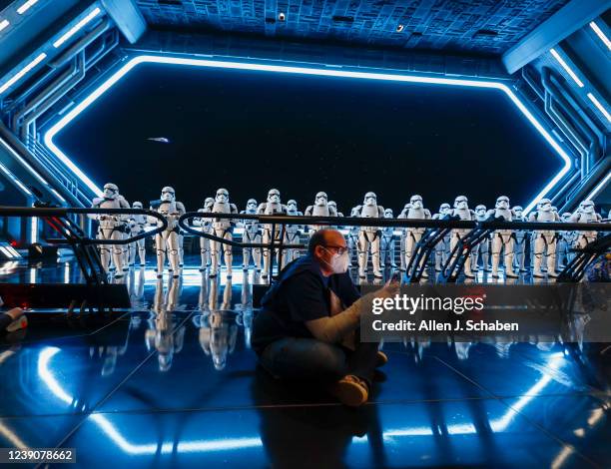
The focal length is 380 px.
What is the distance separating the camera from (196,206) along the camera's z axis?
16203 mm

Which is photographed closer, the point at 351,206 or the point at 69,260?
the point at 69,260

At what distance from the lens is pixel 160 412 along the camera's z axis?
2.14 m

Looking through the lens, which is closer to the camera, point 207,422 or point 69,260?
point 207,422

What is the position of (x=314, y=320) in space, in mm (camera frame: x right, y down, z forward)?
(57, 521, 2271)

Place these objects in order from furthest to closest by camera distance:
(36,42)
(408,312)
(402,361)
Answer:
1. (36,42)
2. (408,312)
3. (402,361)

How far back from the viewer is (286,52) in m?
15.4

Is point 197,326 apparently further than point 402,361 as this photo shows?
Yes

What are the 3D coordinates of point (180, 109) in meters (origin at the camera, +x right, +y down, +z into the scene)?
(-5.24, -5.24, 15.77)

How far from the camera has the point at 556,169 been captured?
17.5 meters

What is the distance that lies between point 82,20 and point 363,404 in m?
14.2

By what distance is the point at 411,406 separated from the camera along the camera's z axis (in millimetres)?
2264

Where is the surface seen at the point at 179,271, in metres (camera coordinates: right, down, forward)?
(-3.06, 0.91, 9.12)

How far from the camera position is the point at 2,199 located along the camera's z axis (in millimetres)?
11852

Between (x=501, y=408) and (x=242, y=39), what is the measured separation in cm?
1621

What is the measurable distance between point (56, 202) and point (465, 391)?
14210mm

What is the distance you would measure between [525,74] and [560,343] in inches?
645

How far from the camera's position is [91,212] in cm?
389

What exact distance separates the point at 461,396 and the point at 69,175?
16192 mm

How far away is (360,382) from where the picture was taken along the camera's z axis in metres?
2.25

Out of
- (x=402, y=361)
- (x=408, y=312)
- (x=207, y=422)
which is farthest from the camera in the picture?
(x=408, y=312)

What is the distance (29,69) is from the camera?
37.8 ft

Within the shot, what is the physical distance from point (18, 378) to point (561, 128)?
65.3ft
